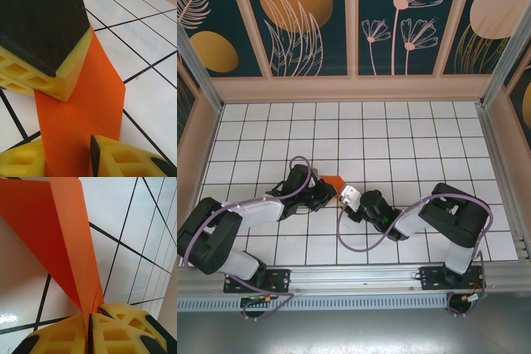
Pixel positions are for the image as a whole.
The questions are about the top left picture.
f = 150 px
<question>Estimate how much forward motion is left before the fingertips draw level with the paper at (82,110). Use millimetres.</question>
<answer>18 mm</answer>
